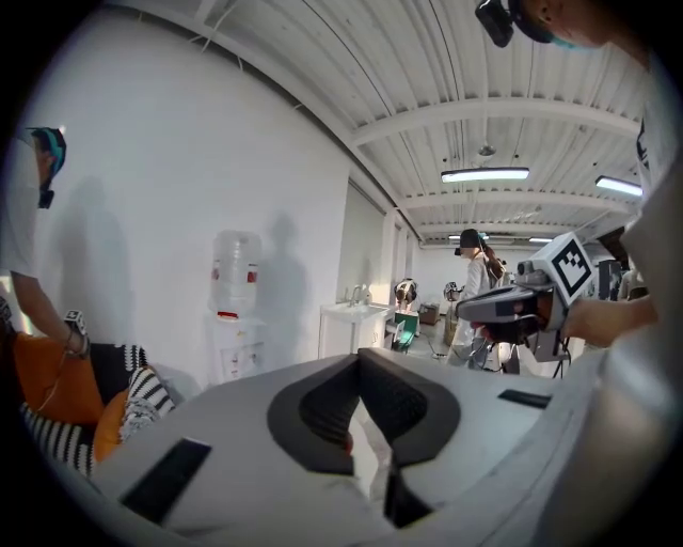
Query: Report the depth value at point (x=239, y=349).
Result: 0.660 meters
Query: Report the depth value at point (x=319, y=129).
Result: 1.433 meters
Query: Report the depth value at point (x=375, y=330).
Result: 1.564 meters
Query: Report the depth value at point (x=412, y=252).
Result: 4.225 meters
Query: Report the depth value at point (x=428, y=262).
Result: 4.320 meters
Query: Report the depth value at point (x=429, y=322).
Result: 3.860 meters
